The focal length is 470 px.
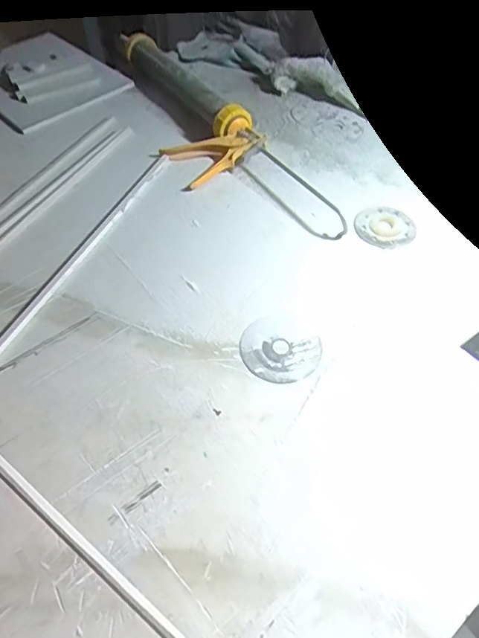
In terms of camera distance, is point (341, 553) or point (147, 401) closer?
point (341, 553)

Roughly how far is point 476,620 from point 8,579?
1.08 meters

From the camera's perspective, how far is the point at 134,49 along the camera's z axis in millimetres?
918

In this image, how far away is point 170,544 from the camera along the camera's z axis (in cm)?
43.8

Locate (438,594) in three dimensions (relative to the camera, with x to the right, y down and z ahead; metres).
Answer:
(0.174, 0.241, 0.413)

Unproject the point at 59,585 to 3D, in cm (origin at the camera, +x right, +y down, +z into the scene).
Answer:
(-16.0, 23.8, 42.1)

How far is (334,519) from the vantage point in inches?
17.80

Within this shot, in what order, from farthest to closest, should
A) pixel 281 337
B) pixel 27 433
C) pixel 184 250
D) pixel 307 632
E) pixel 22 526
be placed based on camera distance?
pixel 184 250
pixel 281 337
pixel 27 433
pixel 22 526
pixel 307 632

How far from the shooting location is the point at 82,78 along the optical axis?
82.3cm

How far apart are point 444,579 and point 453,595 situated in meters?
0.01

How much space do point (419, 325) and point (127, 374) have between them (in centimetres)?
36.4

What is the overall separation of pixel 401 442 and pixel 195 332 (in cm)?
26.5

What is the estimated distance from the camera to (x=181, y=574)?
1.390 feet

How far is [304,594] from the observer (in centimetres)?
41.5

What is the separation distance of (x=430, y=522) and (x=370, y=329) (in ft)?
0.73

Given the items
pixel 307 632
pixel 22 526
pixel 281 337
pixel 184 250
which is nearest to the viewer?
pixel 307 632

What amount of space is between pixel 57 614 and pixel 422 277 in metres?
0.56

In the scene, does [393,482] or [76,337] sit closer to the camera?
[393,482]

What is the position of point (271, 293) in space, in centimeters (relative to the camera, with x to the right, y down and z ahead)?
(4.1, -3.3, 61.2)

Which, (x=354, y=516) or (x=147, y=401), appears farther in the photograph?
(x=147, y=401)

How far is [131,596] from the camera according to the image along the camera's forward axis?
0.35 metres

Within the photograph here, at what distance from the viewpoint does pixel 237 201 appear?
2.382 feet

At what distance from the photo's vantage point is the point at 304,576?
1.387ft
